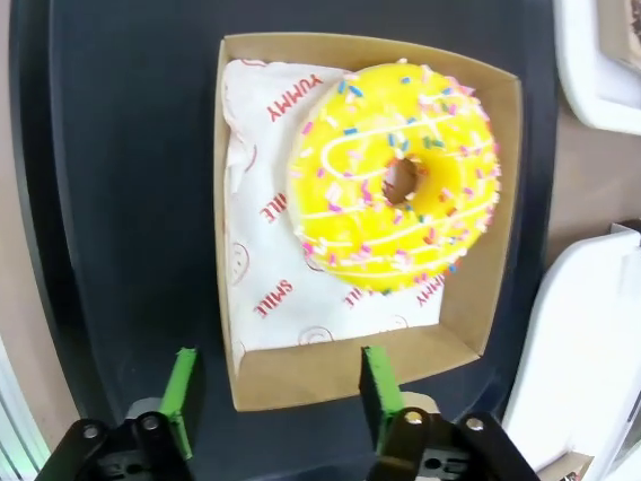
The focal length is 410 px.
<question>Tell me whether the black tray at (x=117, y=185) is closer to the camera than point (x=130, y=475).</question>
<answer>no</answer>
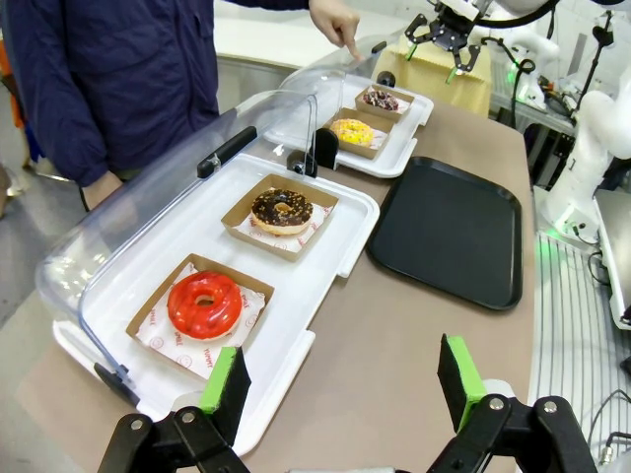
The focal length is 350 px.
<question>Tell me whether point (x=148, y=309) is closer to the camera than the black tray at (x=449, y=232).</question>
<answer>yes</answer>
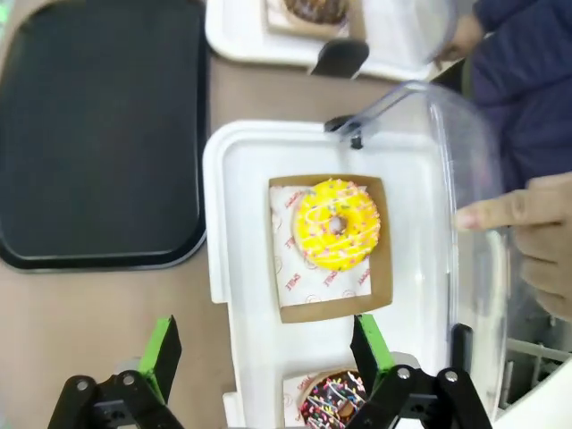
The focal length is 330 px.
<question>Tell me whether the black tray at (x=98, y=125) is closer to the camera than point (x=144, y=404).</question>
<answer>no</answer>
